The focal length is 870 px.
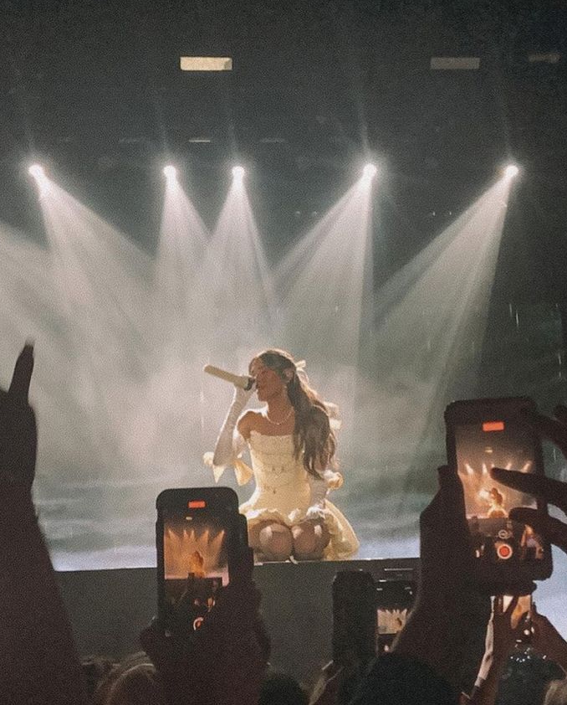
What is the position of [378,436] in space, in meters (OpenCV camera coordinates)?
(0.67, 0.59, 6.08)

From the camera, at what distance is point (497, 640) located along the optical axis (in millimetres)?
1446

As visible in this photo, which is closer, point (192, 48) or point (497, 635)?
point (497, 635)

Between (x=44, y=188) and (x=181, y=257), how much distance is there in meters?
1.03

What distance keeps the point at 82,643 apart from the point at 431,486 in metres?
2.98

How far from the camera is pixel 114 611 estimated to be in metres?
3.67

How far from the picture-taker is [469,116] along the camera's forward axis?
5.31 m

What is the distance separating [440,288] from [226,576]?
5154 mm

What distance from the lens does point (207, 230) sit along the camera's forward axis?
6119 millimetres

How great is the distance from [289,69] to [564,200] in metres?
1.91

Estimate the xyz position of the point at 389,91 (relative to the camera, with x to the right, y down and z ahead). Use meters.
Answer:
(0.60, -1.47, 4.89)

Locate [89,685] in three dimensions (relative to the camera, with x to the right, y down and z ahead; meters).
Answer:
(-0.36, 0.63, 1.63)

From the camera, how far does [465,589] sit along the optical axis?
66cm

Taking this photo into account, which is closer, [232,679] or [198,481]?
[232,679]

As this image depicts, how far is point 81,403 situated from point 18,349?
57 centimetres

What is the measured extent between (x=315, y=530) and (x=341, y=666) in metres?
3.42

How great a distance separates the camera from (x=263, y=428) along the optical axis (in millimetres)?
4996

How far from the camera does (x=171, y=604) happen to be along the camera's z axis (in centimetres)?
118

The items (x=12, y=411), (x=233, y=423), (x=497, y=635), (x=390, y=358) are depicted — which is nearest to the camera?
(x=12, y=411)

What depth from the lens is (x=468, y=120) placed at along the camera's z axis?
5.33 m

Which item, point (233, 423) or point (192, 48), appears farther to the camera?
point (233, 423)

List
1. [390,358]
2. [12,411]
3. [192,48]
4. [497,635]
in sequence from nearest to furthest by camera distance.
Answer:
1. [12,411]
2. [497,635]
3. [192,48]
4. [390,358]

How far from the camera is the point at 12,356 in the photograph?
5.88 meters
